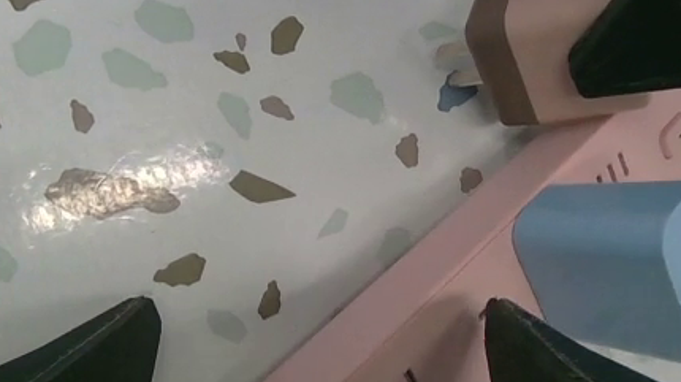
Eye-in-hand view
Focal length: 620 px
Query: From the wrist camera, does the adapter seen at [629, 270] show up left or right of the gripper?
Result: right
